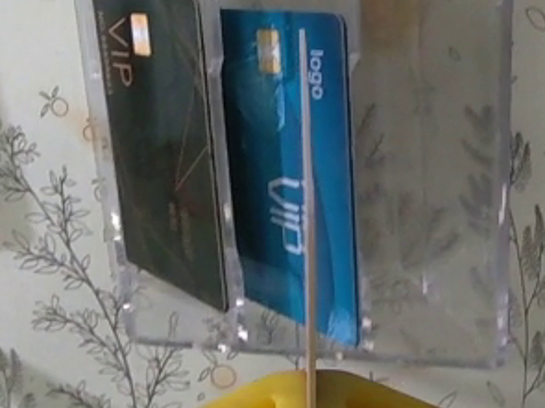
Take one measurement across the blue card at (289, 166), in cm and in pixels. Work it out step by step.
True size ≈ 8.4 cm
Endpoints: (282, 12), (297, 322)
Size in the image = √((297 − 282)² + (322 − 12)²) = 310 px
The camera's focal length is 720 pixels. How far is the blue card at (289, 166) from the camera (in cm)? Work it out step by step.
Depth = focal length × true size ÷ size in the image = 720 × 8.4 ÷ 310 = 19.5 cm
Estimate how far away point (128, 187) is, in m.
0.215
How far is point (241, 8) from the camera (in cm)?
18.5
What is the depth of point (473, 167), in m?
0.226
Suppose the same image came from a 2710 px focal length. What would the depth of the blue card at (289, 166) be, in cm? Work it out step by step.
Depth = focal length × true size ÷ size in the image = 2710 × 8.4 ÷ 310 = 73.4 cm
